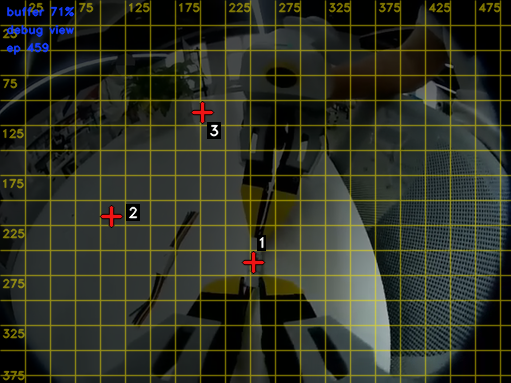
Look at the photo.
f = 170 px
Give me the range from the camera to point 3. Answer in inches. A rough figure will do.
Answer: approx. 32 inches
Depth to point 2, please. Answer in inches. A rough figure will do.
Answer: approx. 9 inches
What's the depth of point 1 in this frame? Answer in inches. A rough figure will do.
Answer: approx. 5 inches
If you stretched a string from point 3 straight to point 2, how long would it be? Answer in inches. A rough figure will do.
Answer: approx. 30 inches
